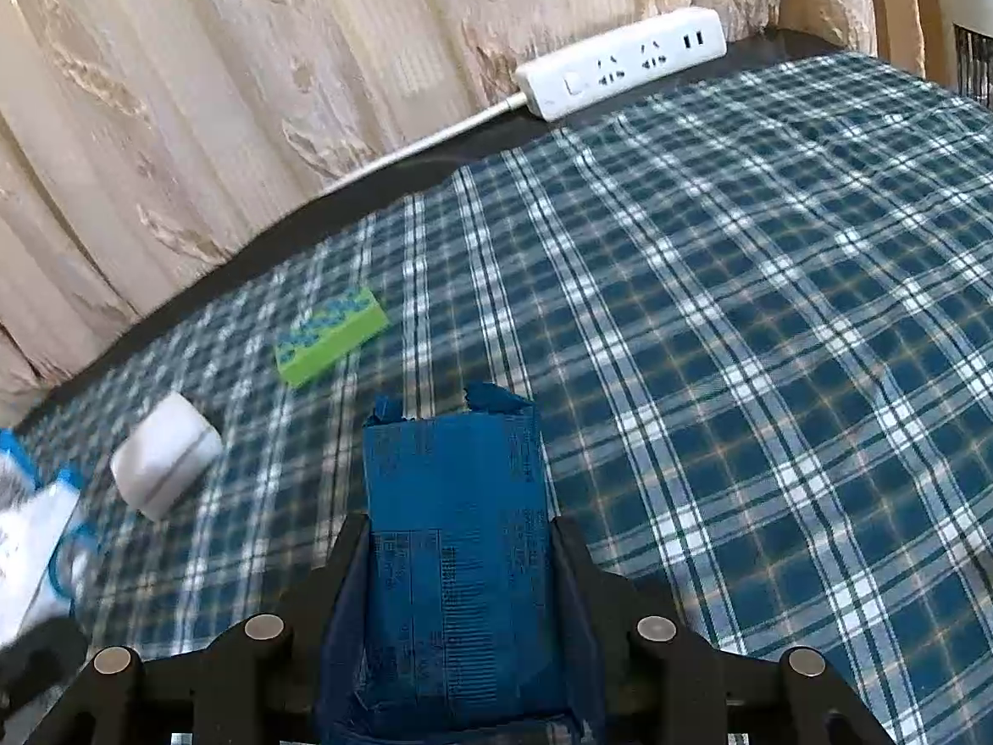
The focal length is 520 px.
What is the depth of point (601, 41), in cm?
32.7
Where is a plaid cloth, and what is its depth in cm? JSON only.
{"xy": [816, 325], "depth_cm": 14.5}
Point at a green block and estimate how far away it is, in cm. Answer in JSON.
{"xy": [345, 320], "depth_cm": 25.1}
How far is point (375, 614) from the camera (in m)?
0.105
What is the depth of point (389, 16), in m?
0.319
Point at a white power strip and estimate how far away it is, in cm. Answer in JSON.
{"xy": [618, 60], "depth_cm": 32.9}
